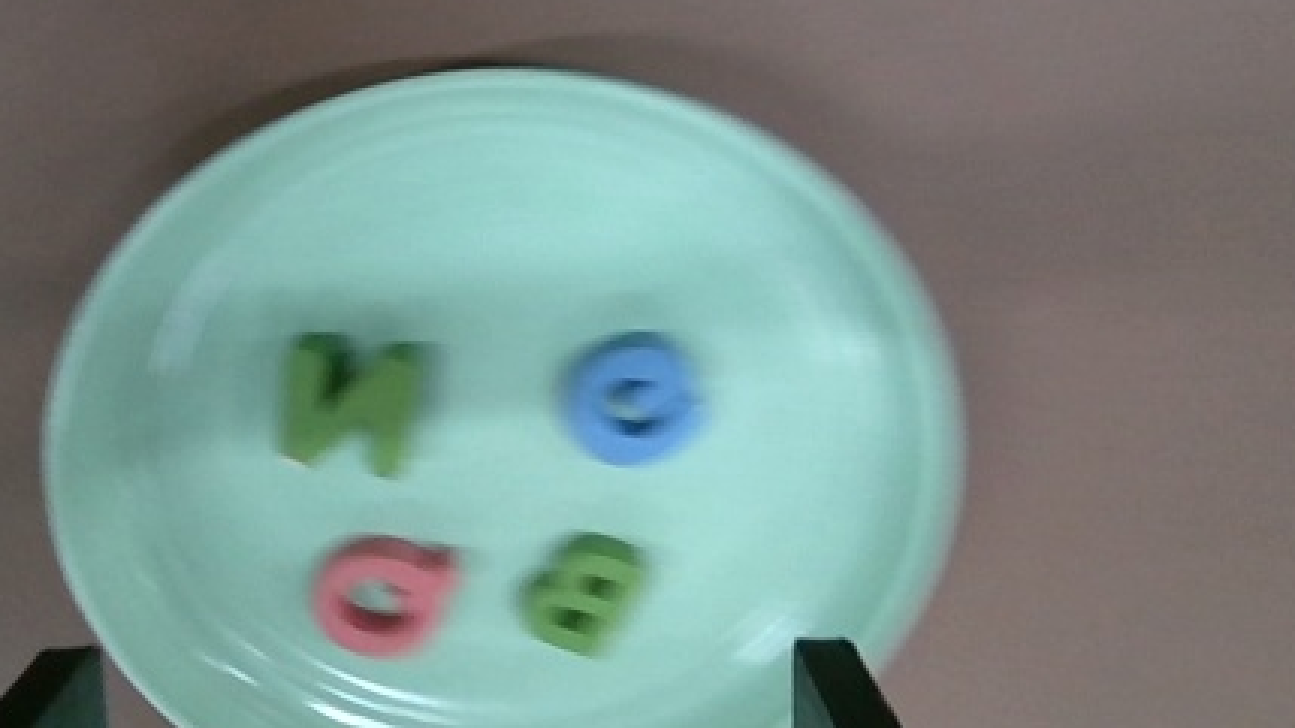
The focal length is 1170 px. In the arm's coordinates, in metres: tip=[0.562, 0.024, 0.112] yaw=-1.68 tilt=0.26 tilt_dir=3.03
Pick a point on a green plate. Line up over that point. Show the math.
Green plate: pixel (496, 219)
Where the gripper would land: (471, 327)
Gap right in the picture ≈ 0.006 m
Gap up in the picture ≈ 0.027 m
Picture right, in the arm's axes = (cos(yaw), sin(yaw)) = (cos(-1.68), sin(-1.68)) = (-0.109, -0.994)
Picture up, in the arm's axes = (-sin(yaw), cos(yaw)) = (0.994, -0.109)
Move = gap right × picture right + gap up × picture up = 0.006 × (-0.109, -0.994) + 0.027 × (0.994, -0.109) = (0.026, -0.009) m
Target = tip + move = (0.562, 0.024) + (0.026, -0.009) = (0.588, 0.015) m
Distance to move = √(0.026² + (-0.009)²) = 0.028 m
Lined up already (within 0.02 m)? 0.028 ≥ 0.02, so no
